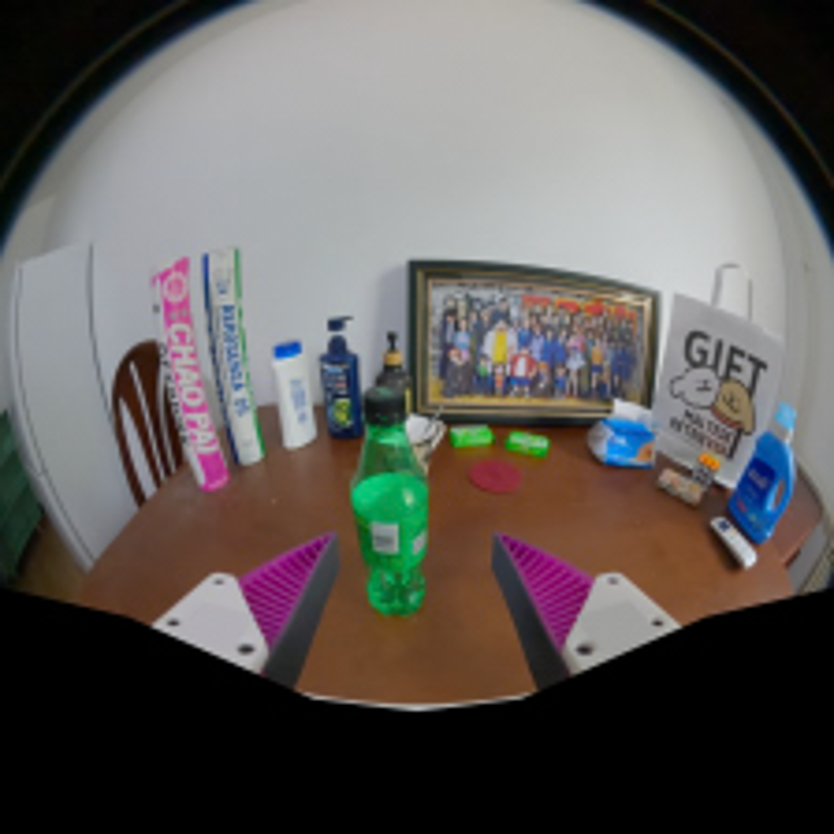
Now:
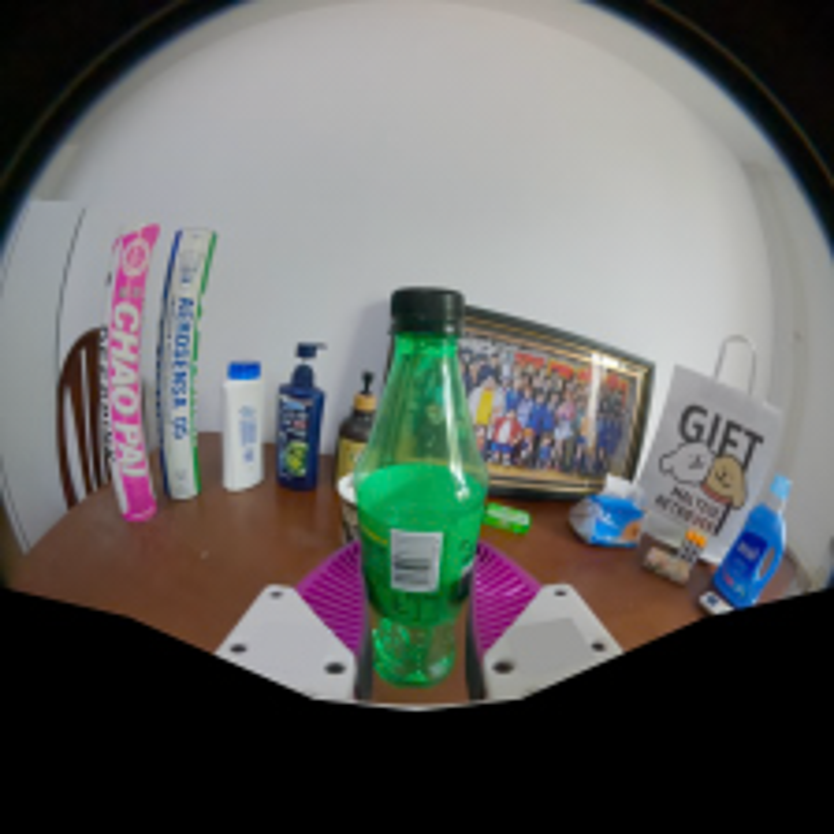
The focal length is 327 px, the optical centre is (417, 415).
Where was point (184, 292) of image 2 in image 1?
[223, 301]
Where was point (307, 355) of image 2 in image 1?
[337, 328]
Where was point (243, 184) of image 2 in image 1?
[248, 190]
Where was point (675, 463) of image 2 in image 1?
[684, 387]
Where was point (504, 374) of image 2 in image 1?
[513, 315]
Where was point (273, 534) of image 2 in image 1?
[330, 476]
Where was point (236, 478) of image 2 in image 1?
[294, 437]
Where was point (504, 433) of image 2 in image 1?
[521, 368]
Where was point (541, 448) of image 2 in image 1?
[557, 379]
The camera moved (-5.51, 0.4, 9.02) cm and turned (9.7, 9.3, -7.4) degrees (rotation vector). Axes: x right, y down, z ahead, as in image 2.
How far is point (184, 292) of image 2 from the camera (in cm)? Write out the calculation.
In image 1: (223, 301)
Lens distortion: too large to triangulate
Depth by eye ≈ 31.9 cm
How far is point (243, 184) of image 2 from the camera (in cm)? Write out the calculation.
In image 1: (248, 190)
Lens distortion: too large to triangulate
Depth by eye ≈ 51.5 cm
